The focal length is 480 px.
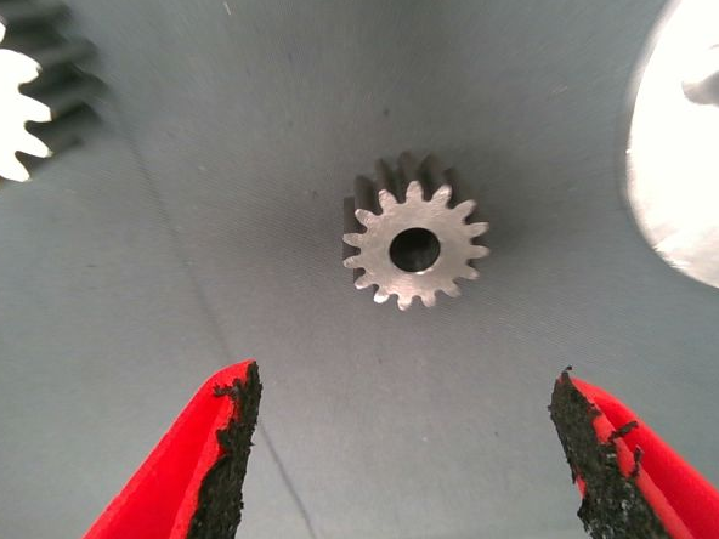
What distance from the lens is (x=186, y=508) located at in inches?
2.43

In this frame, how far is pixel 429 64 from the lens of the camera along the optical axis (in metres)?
0.139

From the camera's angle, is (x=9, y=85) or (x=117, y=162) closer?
(x=9, y=85)

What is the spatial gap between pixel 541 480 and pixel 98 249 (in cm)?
23.8

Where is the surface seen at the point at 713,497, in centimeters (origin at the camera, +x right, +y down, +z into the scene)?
(4.8, 3.1, 6.3)

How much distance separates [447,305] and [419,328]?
1.5 centimetres

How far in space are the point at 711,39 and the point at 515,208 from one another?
0.229 ft

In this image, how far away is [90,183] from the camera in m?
0.155

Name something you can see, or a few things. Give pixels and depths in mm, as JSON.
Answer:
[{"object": "small bright fine-toothed steel gear", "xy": [414, 245], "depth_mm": 149}]

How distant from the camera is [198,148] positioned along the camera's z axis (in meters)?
0.150

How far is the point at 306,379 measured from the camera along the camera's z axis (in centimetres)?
20.6

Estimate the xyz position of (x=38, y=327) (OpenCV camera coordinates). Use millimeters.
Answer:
(-127, 23, 186)

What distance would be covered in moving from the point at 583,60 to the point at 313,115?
3.22 inches

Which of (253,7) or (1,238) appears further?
(1,238)

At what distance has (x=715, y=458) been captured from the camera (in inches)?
9.55

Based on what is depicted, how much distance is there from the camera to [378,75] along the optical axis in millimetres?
140

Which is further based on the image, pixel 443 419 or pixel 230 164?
pixel 443 419

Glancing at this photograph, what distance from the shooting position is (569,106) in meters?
0.146
